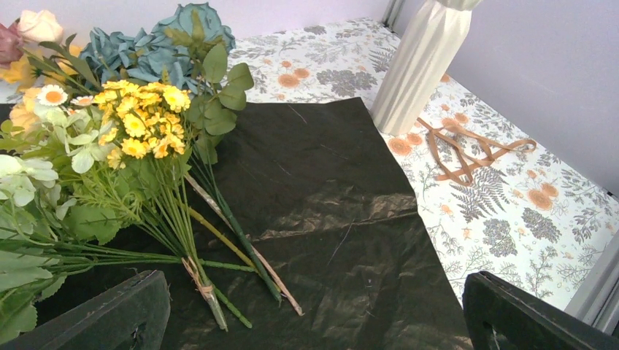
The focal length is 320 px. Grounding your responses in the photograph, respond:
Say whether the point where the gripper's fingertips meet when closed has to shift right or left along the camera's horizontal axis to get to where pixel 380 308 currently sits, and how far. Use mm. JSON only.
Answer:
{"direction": "right", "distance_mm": 78}

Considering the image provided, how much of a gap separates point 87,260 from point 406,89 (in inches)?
17.85

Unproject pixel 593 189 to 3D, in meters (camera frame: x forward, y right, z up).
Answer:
(0.576, 0.521, -0.028)

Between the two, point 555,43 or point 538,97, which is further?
point 538,97

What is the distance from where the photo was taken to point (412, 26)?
1.432ft

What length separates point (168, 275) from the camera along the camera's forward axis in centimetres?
33.3

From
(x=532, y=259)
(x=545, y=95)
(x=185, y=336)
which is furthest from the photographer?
(x=545, y=95)

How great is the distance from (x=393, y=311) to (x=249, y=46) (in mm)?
550

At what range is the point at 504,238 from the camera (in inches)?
18.16

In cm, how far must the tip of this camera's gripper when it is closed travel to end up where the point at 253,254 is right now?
27.2

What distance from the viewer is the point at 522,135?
0.641 meters

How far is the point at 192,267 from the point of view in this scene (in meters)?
0.314

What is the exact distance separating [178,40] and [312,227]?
0.969 feet

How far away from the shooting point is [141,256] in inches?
11.96

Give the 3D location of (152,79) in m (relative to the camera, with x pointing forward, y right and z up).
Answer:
(0.390, -0.197, 0.117)

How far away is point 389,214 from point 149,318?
0.381m

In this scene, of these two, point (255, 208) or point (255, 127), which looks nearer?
point (255, 208)

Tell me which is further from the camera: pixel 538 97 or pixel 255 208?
pixel 538 97

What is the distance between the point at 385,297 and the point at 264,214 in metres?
0.176

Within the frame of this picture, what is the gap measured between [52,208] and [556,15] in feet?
2.803

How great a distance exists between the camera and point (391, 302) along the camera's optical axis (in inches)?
14.33

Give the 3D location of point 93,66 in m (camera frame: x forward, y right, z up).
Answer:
(0.398, -0.276, 0.137)

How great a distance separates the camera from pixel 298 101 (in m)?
0.562

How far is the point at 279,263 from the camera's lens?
1.212 ft

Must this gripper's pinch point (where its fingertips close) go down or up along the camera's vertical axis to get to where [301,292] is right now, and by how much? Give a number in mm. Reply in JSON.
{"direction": "down", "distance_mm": 98}

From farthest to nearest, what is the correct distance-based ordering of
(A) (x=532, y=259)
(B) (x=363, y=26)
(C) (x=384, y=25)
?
(C) (x=384, y=25), (B) (x=363, y=26), (A) (x=532, y=259)

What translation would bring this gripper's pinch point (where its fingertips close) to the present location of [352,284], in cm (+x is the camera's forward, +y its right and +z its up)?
(27.5, 4.7, -9.5)
